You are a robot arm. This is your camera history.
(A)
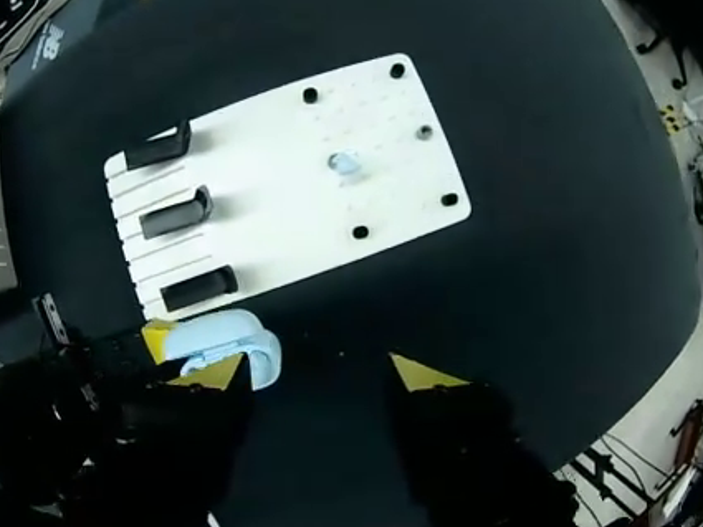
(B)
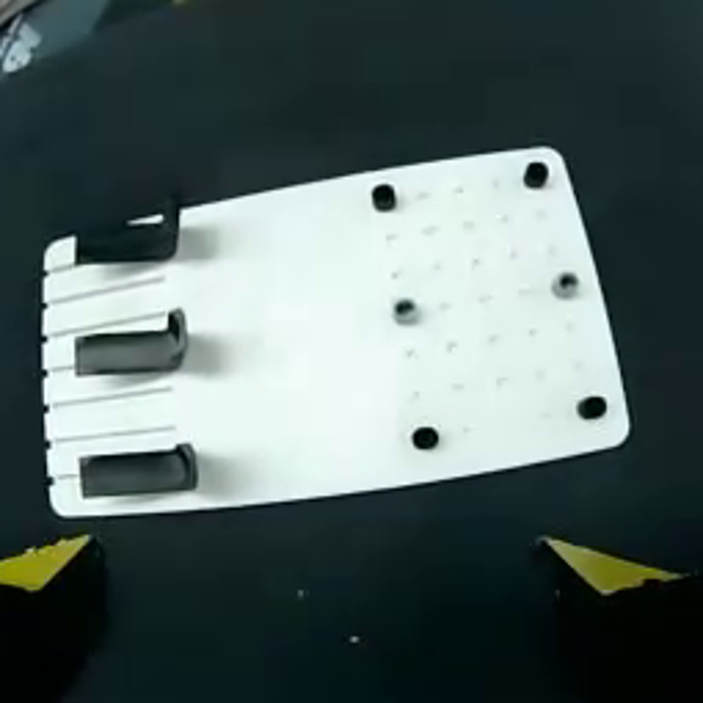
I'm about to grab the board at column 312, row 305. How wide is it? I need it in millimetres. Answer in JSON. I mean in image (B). {"answer_mm": 159}
